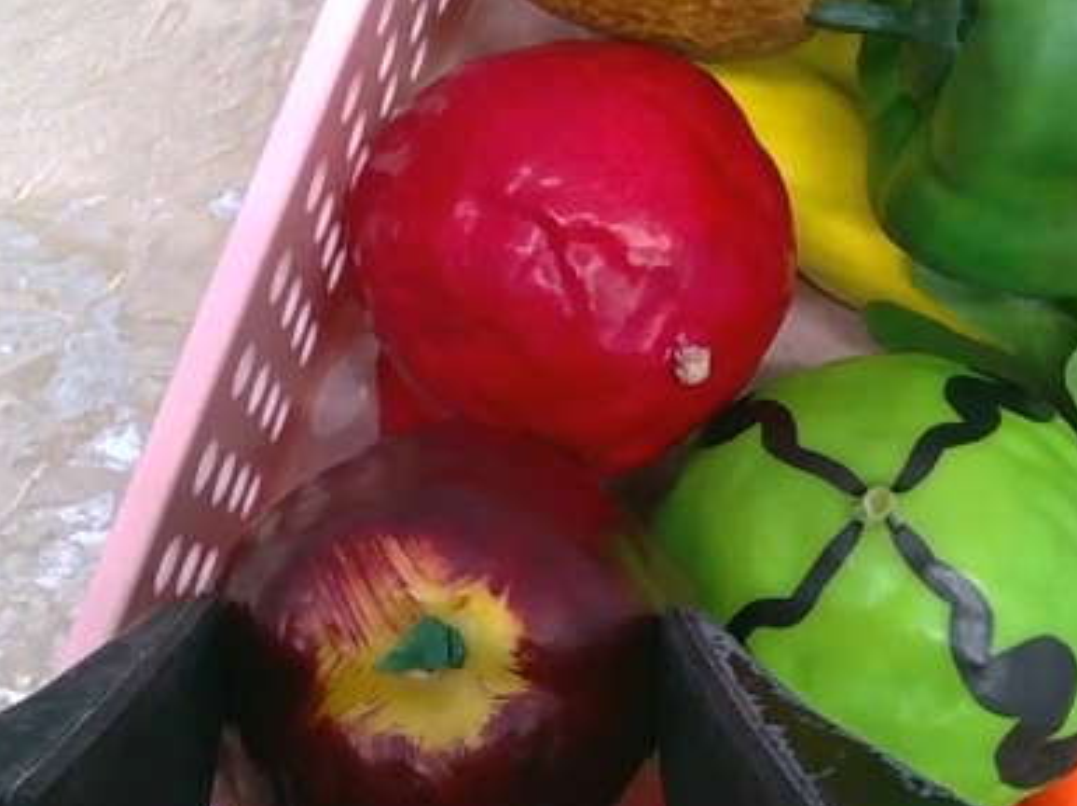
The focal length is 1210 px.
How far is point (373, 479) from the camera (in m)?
0.147
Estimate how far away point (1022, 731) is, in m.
0.172
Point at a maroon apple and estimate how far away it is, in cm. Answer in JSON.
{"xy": [448, 589], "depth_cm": 13.5}
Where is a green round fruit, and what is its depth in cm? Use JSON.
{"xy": [893, 521], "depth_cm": 17.1}
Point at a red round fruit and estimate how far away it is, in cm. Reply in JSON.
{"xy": [563, 197], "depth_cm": 17.8}
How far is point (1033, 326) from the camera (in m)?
0.210
